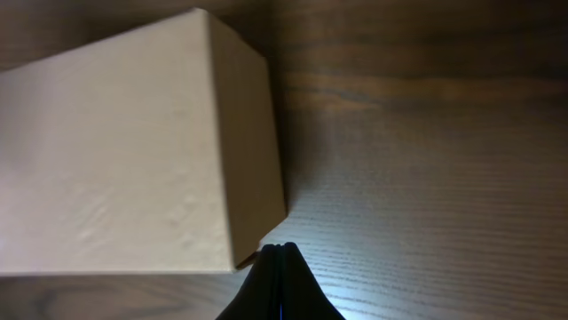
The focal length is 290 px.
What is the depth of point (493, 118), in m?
0.195
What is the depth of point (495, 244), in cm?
19.7
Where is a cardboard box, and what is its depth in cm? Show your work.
Pixel: (140, 185)
Endpoints: (140, 28), (142, 271)
Span in pixels = sqrt((142 - 140)^2 + (271 - 28)^2) = 243 px
True span: about 13.3 cm
Depth = focal length * true span / span in pixels = 290 * 13.3 / 243 = 15.9 cm
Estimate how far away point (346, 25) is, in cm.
22.1
